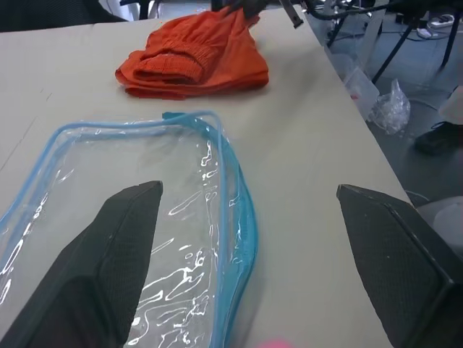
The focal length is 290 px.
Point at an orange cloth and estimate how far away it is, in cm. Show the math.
Pixel: (200, 54)
Endpoints: (118, 69), (255, 45)
Apparent size = √((255 − 118)² + (69 − 45)²) = 139 px
Actual size ≈ 19.6 cm
Depth = focal length × actual size / apparent size = 290 × 19.6 / 139 = 40.9 cm
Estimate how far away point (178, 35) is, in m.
0.417
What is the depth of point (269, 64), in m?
0.411
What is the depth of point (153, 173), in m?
0.284
